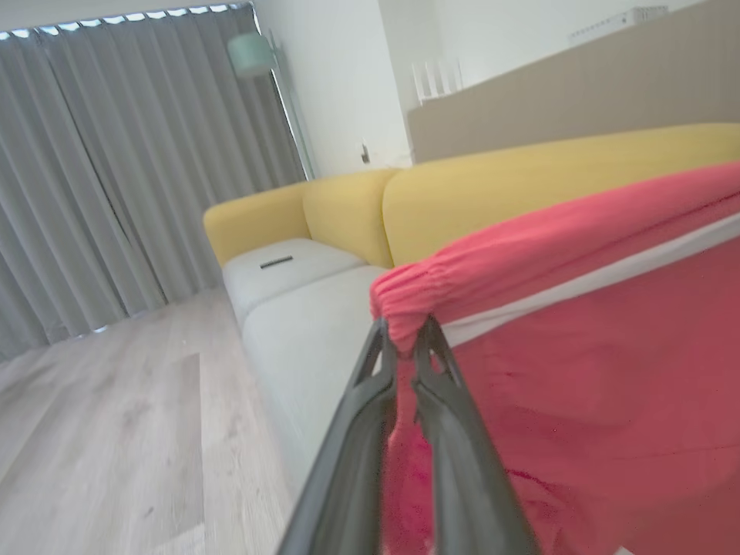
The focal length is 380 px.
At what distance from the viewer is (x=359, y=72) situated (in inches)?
74.90

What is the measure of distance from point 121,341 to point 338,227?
5.708ft

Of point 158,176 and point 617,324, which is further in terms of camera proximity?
point 158,176

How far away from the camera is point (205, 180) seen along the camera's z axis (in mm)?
3227

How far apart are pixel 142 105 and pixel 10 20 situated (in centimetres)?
87.2

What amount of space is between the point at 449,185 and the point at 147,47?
118.33 inches

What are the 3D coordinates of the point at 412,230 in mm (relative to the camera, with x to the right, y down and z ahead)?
(151, -161, 1305)

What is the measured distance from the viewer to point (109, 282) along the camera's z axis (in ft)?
10.171

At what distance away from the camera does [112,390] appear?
1.886m

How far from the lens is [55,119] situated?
2768 millimetres

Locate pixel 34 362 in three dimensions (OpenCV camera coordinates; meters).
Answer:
(-2.291, 0.584, 2.661)

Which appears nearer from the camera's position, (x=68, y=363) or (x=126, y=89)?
(x=68, y=363)

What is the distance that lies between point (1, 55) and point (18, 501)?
289.9 cm

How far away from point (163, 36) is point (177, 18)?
0.602ft

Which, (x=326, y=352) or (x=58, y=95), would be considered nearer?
(x=326, y=352)

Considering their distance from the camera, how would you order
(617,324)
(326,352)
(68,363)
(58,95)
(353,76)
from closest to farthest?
(617,324)
(326,352)
(353,76)
(68,363)
(58,95)

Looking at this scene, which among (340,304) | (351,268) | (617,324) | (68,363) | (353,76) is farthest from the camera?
(68,363)

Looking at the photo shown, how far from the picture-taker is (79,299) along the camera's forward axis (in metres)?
2.986

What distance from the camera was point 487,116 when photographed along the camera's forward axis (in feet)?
4.078

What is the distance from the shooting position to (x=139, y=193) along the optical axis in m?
3.059

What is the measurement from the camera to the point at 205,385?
1670mm

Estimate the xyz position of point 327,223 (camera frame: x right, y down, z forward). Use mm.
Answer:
(-230, -300, 2170)

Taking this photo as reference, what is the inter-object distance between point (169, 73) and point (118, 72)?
33.5 cm
